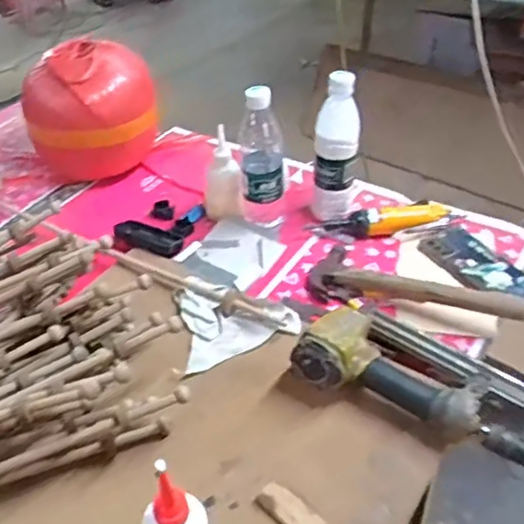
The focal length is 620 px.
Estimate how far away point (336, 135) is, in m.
0.88
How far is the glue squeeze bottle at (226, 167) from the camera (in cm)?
96.9
